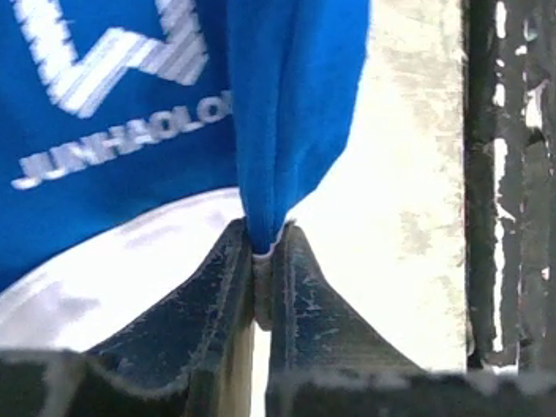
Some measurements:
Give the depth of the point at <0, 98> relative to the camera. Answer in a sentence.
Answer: The camera is 0.141 metres from the point at <0, 98>.
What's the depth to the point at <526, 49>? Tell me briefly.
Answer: About 0.186 metres.
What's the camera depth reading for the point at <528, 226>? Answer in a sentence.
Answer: The depth is 0.213 metres.
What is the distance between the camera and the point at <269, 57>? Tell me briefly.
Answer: Around 0.148 metres.
